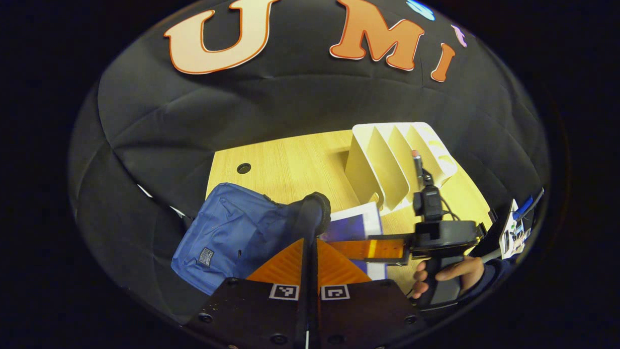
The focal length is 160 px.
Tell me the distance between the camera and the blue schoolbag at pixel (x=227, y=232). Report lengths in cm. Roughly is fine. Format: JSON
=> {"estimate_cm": 31}
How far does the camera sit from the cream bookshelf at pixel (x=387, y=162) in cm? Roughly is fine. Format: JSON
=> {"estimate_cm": 44}
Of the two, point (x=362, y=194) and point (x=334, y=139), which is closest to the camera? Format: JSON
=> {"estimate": "point (x=362, y=194)"}
